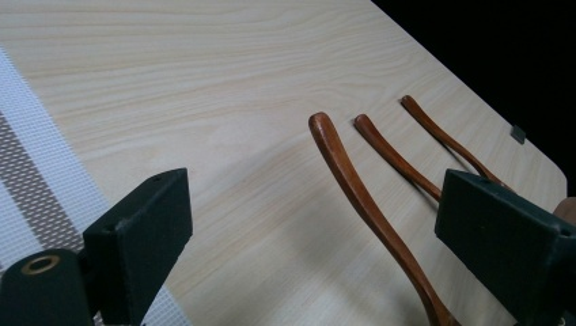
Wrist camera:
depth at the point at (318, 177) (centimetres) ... 19
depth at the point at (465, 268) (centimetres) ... 20
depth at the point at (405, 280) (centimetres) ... 17
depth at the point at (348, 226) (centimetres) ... 18
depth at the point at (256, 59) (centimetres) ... 24
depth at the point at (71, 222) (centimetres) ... 12
